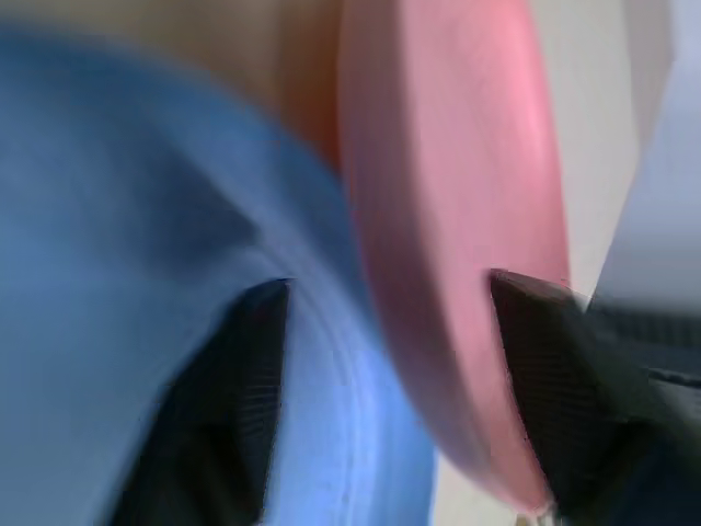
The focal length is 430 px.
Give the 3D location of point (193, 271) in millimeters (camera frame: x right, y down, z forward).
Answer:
(-35, 2, 100)

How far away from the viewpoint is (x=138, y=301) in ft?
0.30

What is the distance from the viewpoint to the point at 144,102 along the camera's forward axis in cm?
8.6

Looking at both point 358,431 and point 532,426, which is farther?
point 358,431

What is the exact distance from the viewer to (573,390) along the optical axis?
68 millimetres

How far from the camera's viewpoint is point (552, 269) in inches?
8.81

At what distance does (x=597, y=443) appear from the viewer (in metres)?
0.06

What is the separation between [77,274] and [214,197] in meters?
0.03

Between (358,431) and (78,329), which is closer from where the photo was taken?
(78,329)

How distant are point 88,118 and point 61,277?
3.1cm

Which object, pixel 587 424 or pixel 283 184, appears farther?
pixel 283 184

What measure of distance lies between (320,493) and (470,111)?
0.506 feet

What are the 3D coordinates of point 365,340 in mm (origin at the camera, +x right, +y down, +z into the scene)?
(7, 26, 145)

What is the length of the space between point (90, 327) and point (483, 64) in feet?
0.58

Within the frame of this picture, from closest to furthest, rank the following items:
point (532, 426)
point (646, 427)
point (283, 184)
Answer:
point (646, 427), point (532, 426), point (283, 184)

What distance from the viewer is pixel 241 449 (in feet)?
0.21

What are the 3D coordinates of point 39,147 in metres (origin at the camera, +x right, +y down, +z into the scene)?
(-0.055, -0.021, 0.077)

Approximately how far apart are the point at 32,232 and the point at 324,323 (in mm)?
79

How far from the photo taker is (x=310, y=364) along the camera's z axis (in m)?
0.13

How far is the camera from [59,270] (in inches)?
3.17

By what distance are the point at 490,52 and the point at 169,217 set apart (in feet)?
0.53

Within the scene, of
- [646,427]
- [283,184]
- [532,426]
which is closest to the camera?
[646,427]

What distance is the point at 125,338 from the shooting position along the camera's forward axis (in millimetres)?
90
